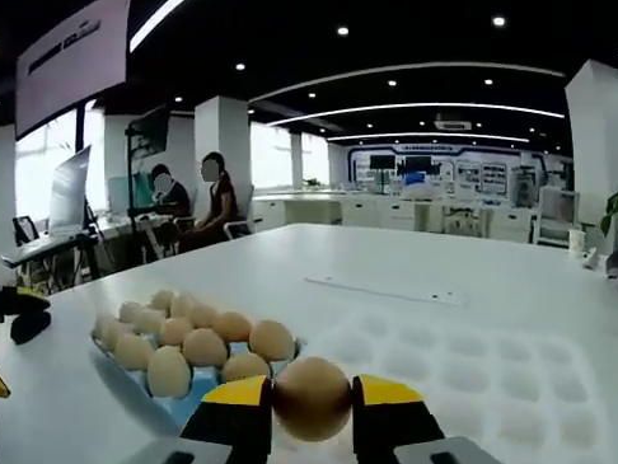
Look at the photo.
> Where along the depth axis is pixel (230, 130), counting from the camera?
Around 4.425m
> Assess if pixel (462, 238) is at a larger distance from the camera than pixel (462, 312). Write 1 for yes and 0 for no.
1
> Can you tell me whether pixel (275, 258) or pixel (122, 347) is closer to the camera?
Pixel (122, 347)
